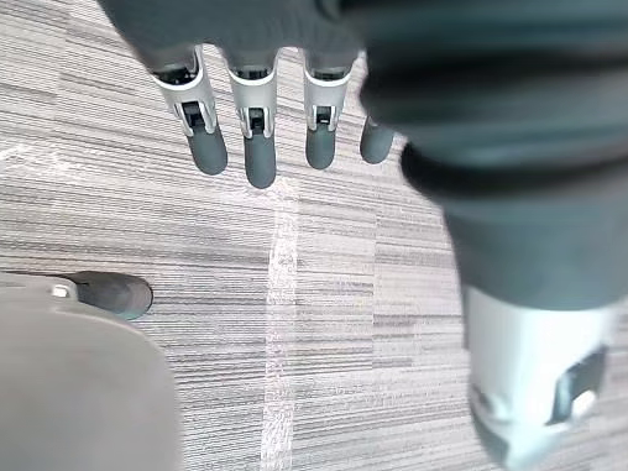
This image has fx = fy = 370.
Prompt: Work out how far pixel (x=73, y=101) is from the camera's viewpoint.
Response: 479mm.

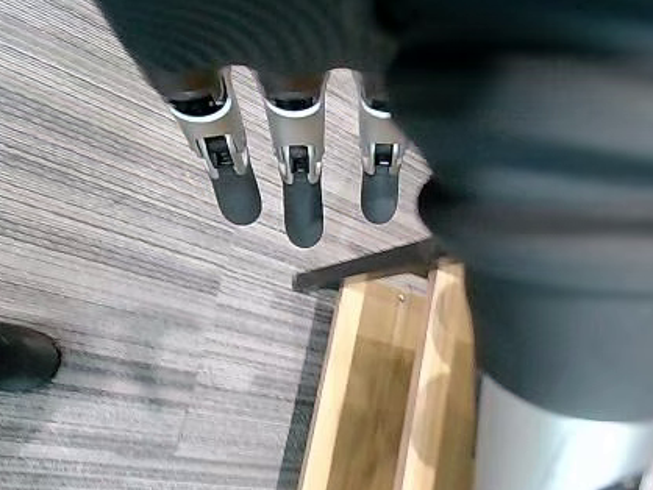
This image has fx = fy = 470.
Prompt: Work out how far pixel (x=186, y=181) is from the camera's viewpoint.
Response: 590mm.

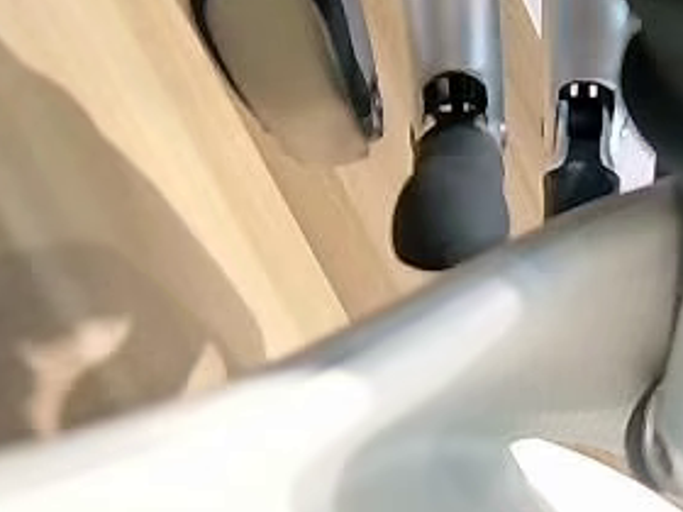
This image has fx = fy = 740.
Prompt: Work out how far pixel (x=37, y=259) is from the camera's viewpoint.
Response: 103mm.

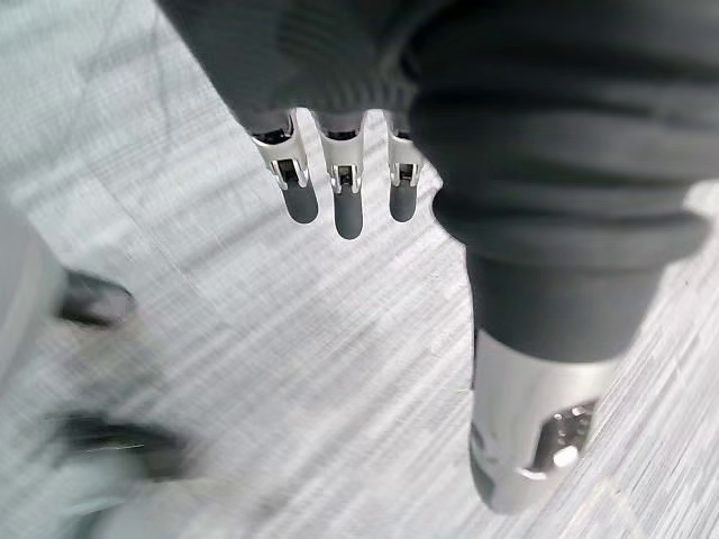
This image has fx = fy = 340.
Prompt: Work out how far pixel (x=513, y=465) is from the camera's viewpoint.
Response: 61mm.

